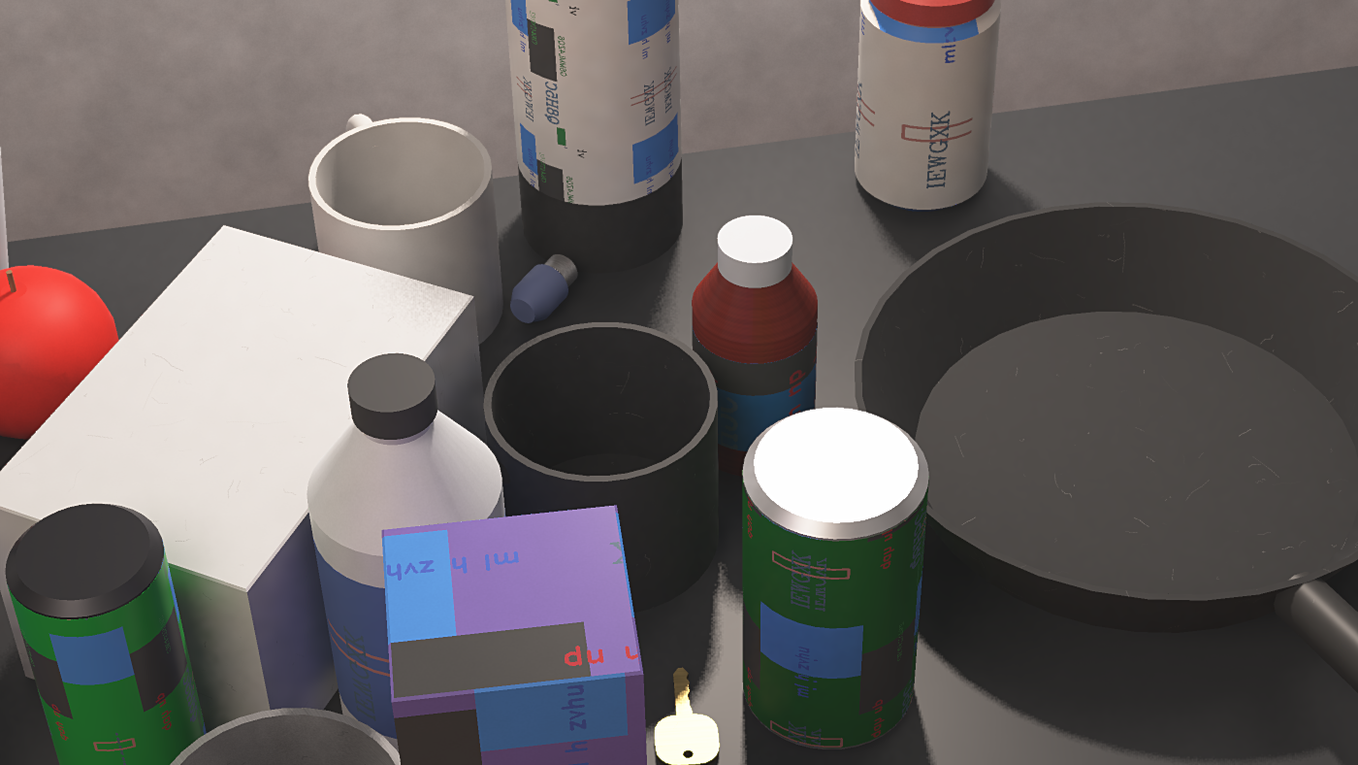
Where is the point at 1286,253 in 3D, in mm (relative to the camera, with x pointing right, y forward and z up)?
(266, 1089, 56)

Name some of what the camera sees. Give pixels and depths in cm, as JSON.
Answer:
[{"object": "key", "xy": [686, 731], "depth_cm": 94.6}, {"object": "mug", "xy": [411, 191], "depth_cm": 113.6}]

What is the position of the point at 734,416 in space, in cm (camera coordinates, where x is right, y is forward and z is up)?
(2.3, 102.9, -1.4)

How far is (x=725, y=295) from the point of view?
100.1cm

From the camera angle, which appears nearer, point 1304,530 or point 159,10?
point 1304,530

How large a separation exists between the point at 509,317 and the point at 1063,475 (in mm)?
262

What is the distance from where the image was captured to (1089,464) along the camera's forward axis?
104.7cm

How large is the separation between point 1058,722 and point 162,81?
811 millimetres

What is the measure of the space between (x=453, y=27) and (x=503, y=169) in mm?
117

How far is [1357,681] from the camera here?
0.905 meters

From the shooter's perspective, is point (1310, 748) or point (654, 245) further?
point (654, 245)

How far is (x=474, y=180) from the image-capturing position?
1.113 meters

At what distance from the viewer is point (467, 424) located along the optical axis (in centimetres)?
101.7

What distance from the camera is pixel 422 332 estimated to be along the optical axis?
972mm

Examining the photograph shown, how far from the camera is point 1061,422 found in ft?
3.499

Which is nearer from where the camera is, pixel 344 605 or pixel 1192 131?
pixel 344 605

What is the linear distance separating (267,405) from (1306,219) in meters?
0.512

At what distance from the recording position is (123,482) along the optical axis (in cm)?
91.4
